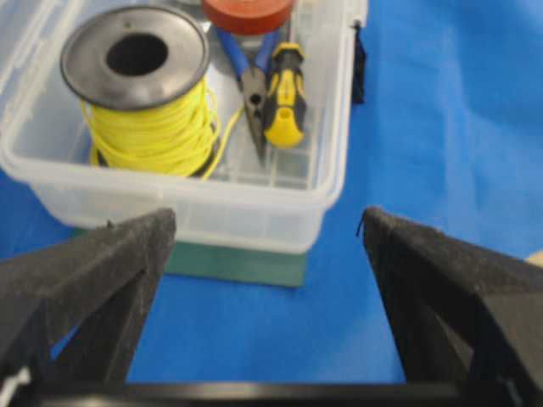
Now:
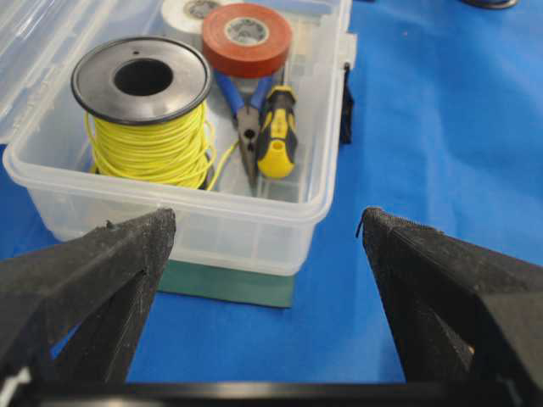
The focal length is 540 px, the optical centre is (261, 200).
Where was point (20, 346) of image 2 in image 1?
on the gripper
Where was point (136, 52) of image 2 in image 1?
[128, 26]
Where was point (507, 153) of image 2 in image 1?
[531, 105]
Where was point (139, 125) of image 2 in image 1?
[135, 110]
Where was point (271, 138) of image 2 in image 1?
[277, 105]
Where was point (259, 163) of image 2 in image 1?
[266, 133]
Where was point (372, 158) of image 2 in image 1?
[386, 119]
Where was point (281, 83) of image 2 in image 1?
[287, 38]
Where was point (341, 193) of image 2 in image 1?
[353, 159]
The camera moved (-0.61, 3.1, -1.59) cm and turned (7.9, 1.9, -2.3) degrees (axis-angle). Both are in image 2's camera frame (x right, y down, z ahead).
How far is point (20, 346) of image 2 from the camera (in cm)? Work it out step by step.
Same point in image 1: it moves with the camera, so can't triangulate
Depth by eye ≈ 8.9 cm
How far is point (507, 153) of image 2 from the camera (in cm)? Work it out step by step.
Same point in image 1: (531, 105)
Lens distortion: small
Corrected for the turn = (531, 105) rotated by (-7.9, -1.9, 2.3) degrees = (508, 191)
Parallax in y = 191 - 153 = 38 px
Pixels from centre = 191 - 200 = -9 px
Depth = (focal length * move down - pixels from centre * move ahead) / parallax = (540 * 3.1 - (-9) * (-1.59)) / 38 = (1674 - 14.31) / 38 = 1659.69 / 38 = 43.7 cm
